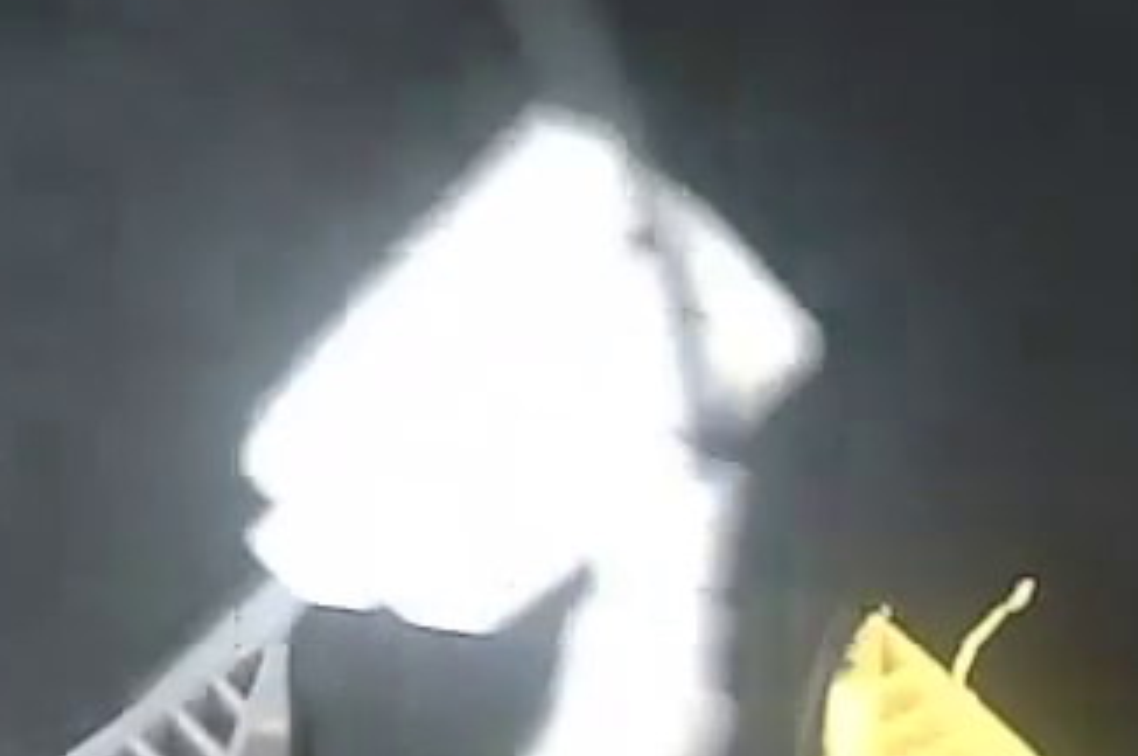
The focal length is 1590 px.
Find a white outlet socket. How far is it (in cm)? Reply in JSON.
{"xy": [509, 418], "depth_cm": 16.6}
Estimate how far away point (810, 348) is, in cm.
17.1
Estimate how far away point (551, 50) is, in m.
0.164
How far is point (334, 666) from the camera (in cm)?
17.6
